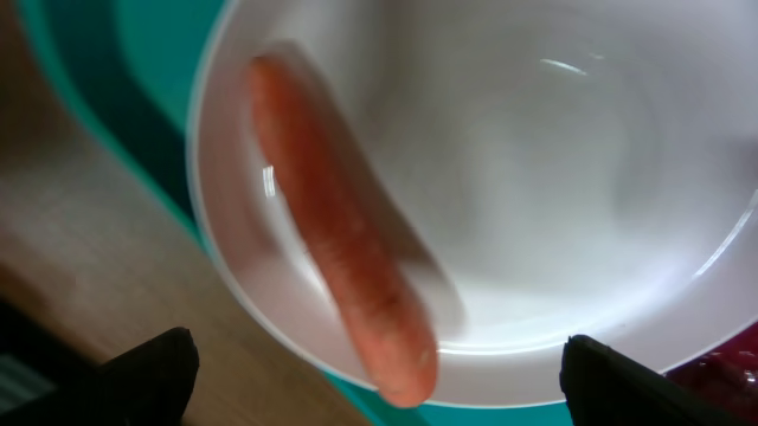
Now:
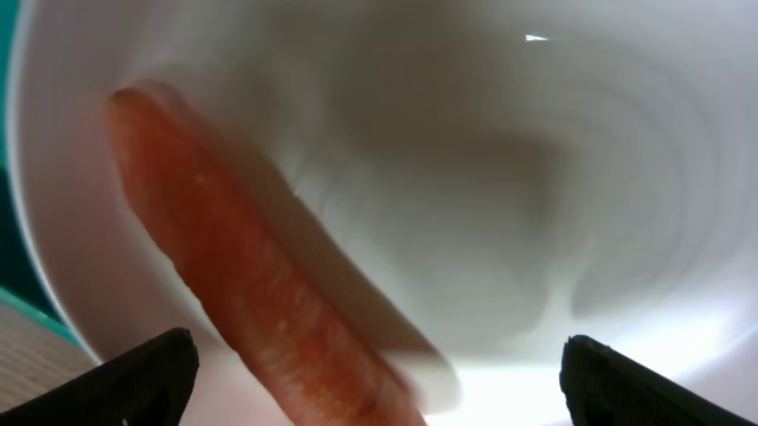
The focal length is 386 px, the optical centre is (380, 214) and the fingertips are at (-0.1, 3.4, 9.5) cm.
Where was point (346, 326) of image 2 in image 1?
[374, 236]
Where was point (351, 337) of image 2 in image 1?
[380, 247]
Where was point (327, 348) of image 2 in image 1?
[366, 252]
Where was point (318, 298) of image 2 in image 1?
[359, 214]
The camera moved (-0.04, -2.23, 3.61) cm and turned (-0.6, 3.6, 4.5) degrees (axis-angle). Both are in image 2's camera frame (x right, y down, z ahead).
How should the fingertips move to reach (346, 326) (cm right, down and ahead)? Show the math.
Same point in image 1: (374, 236)
Lens distortion: small
Without the rotation = (374, 236) rotated by (0.6, -3.6, -4.5) degrees = (351, 233)
Shift in y = 233 - 326 = -93 px
Pixels from centre = 233 - 214 = 19 px
Depth = (focal length · move down - pixels from centre · move ahead) / shift = (386 · (-2.23) - 19 · 3.61) / (-93) = (-860.78 - 68.59) / (-93) = -929.37 / (-93) = 10.0 cm
Right of the camera = (x - centre x) · depth / focal length = (346 - 380) · 10.0 / 386 = -0.9 cm
Down from the camera = (y - centre y) · depth / focal length = (326 - 214) · 10.0 / 386 = 2.9 cm
Offset = (right, down, depth) - fingertips = (-0.9, 2.9, 10.0) - (-0.1, 3.4, 9.5) = (-0.8, -0.5, 0.5) cm
Would the fingertips close on that exact spot? maybe
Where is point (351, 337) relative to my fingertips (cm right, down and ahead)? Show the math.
Same point in image 1: (380, 247)
Lens distortion: small
Without the rotation = (380, 247) rotated by (0.6, -3.6, -4.5) degrees = (358, 244)
Shift in y = 244 - 337 = -93 px
Pixels from centre = 244 - 214 = 30 px
Depth = (focal length · move down - pixels from centre · move ahead) / shift = (386 · (-2.23) - 30 · 3.61) / (-93) = (-860.78 - 108.3) / (-93) = -969.08 / (-93) = 10.4 cm
Right of the camera = (x - centre x) · depth / focal length = (351 - 380) · 10.4 / 386 = -0.8 cm
Down from the camera = (y - centre y) · depth / focal length = (337 - 214) · 10.4 / 386 = 3.3 cm
Offset = (right, down, depth) - fingertips = (-0.8, 3.3, 10.4) - (-0.1, 3.4, 9.5) = (-0.7, -0.1, 0.9) cm
Would the fingertips close on that exact spot? maybe
